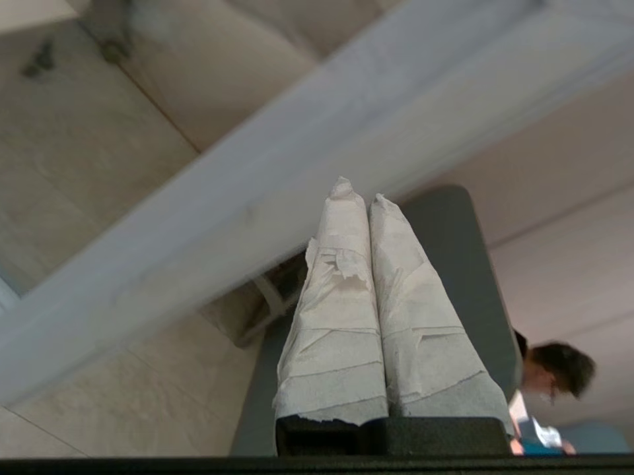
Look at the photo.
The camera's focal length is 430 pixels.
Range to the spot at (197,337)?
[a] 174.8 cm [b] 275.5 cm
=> a
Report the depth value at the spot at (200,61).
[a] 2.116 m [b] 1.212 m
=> a
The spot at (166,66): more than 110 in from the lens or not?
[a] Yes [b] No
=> b
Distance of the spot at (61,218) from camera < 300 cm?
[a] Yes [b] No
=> a
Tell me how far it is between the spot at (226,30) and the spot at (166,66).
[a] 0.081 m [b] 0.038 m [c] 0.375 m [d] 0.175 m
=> c
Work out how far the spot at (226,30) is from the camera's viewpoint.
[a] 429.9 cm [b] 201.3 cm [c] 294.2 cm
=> b
